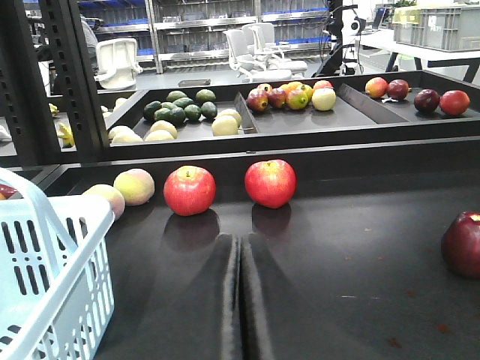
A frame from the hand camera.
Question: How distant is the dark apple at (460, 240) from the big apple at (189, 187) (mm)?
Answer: 424 millimeters

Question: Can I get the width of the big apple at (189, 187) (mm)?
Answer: 96 millimeters

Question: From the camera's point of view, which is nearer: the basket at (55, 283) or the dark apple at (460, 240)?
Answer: The basket

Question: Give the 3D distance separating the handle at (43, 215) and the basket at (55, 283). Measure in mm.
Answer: 58 millimeters

